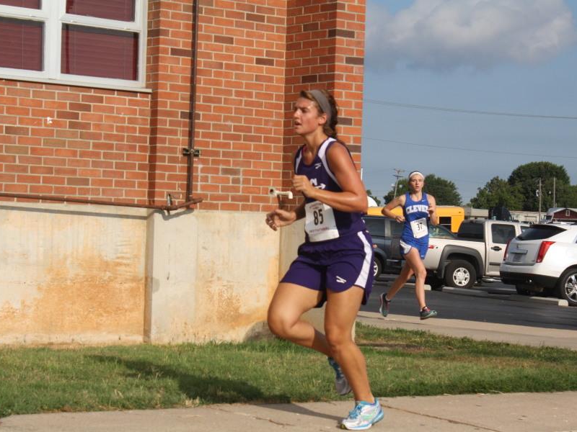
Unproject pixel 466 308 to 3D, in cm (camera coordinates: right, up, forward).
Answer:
(310, -161, 1841)

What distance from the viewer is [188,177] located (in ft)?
32.7

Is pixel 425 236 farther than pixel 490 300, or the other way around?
pixel 490 300

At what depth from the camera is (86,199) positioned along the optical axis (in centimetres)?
951

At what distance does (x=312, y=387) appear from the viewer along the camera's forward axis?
24.0 ft

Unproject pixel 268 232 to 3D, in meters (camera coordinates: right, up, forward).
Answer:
(-0.19, -0.16, 10.31)

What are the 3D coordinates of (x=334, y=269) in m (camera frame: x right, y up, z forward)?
(0.26, -0.31, 6.05)

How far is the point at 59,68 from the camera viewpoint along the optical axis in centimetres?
962

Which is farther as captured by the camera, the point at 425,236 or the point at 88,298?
the point at 425,236

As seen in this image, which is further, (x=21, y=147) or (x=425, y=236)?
(x=425, y=236)

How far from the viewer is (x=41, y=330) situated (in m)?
9.31

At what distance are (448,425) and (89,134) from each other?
186 inches

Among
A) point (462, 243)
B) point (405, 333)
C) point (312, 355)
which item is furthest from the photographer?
point (462, 243)

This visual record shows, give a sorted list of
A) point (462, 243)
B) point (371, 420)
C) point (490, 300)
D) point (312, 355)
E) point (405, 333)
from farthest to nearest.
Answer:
1. point (462, 243)
2. point (490, 300)
3. point (405, 333)
4. point (312, 355)
5. point (371, 420)

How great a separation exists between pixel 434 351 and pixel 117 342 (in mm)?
3024

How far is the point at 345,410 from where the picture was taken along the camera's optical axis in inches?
263

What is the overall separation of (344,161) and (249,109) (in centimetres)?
455

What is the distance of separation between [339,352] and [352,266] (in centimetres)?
50

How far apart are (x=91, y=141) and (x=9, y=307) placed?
168cm

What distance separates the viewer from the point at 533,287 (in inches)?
876

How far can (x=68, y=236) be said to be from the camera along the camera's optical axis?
9401mm

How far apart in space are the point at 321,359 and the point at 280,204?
7.30 ft

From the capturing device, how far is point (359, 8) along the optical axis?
1041 cm
